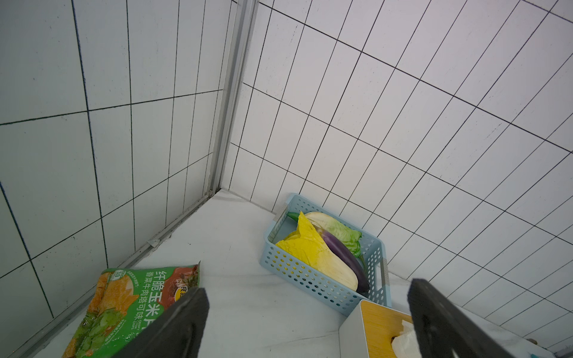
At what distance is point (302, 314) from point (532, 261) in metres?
0.63

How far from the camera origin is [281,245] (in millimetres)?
420

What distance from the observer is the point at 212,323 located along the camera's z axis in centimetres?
34.2

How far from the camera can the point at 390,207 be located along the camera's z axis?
555 mm

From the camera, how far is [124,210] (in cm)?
35.4

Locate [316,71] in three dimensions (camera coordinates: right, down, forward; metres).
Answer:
(0.046, -0.231, 0.459)

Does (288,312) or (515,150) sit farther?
(515,150)

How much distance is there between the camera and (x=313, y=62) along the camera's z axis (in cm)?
45.3

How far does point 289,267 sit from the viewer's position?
428mm

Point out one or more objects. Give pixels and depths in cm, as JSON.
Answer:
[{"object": "green snack bag", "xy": [130, 304], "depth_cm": 29.3}]

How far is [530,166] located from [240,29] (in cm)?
70.5

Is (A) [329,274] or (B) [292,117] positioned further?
(B) [292,117]

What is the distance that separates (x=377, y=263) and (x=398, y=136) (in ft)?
1.00

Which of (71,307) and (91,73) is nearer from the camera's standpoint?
(91,73)

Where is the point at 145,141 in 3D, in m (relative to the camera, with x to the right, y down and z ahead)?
(-0.253, -0.060, 0.336)

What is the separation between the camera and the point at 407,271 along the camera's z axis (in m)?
0.62

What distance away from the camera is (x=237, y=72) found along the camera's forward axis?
472 millimetres

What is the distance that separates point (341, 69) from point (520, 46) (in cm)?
33.0
